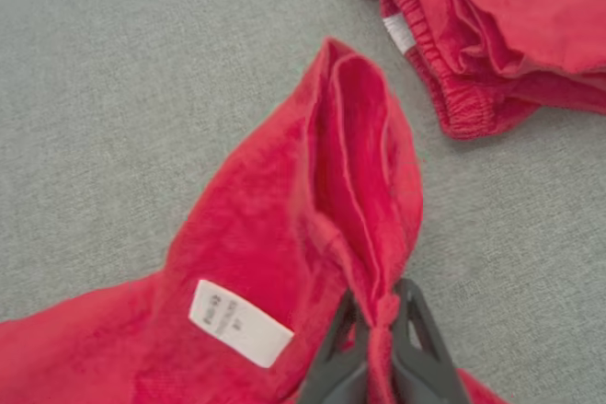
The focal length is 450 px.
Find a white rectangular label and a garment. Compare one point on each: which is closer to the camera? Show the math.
White rectangular label: at (222, 314), depth ≈ 14.6 cm
Garment: at (562, 17), depth ≈ 17.5 cm
Depths: 14.6 < 17.5
Answer: white rectangular label
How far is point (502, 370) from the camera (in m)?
0.179
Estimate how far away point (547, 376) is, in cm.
17.8
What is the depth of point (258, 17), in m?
0.251
